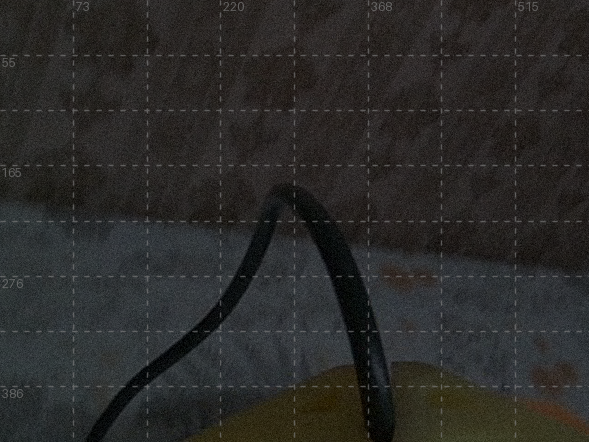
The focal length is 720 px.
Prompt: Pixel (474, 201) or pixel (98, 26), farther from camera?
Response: pixel (474, 201)

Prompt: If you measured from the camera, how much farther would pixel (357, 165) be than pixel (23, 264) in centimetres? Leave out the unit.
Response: 14.3

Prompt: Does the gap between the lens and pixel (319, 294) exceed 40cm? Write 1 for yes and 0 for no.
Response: 1

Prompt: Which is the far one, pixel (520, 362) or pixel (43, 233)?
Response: pixel (520, 362)

